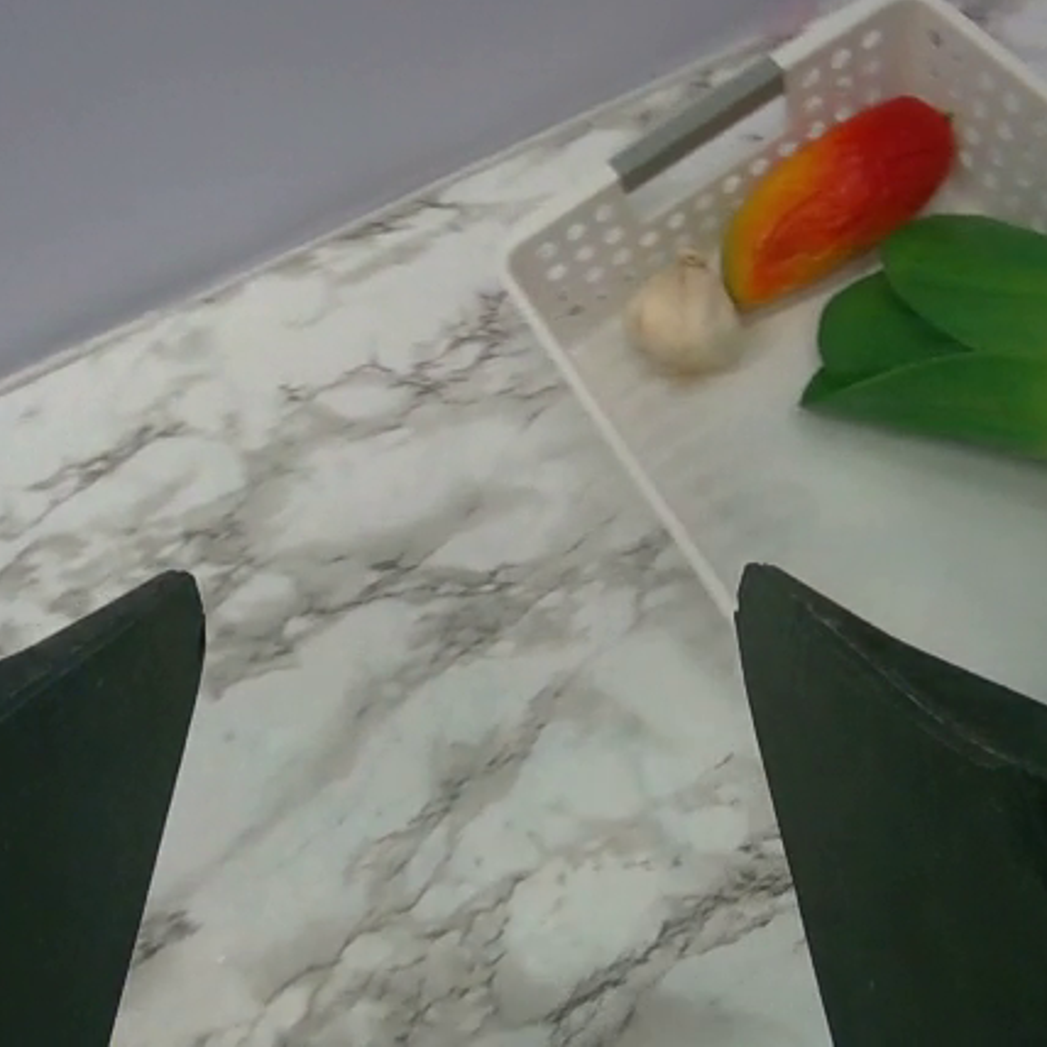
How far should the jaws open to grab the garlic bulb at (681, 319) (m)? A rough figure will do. 0.05m
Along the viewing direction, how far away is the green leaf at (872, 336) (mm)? 388mm
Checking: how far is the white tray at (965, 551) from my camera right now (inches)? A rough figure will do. 15in
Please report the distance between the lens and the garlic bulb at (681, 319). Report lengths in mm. 413mm
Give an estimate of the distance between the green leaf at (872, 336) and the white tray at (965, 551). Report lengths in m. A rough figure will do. 0.09m
